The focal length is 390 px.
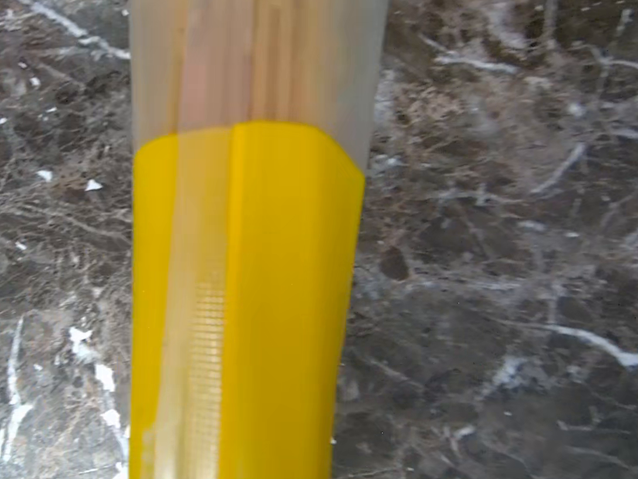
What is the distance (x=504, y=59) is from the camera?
0.275 m

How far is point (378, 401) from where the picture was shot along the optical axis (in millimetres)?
220

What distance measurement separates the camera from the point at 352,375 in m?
0.219

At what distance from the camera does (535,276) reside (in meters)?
0.254

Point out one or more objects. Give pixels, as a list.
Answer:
- yellow-ended bag [240,291]

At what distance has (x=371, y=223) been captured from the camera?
0.237 metres

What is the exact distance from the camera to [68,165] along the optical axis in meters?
0.199

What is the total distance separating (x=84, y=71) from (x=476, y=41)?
0.773ft

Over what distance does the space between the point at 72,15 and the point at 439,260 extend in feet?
0.832

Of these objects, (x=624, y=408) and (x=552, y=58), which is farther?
(x=552, y=58)

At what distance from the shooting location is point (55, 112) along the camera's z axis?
202 mm

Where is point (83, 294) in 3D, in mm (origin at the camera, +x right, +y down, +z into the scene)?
(-127, 28, 189)

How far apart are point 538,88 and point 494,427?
0.604ft

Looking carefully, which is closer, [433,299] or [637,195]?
[433,299]

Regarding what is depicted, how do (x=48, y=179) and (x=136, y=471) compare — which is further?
(x=48, y=179)

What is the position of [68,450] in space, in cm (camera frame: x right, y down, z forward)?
(-12.8, 10.2, 17.5)

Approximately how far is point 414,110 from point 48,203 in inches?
8.55

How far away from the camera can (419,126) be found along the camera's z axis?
25.4 cm
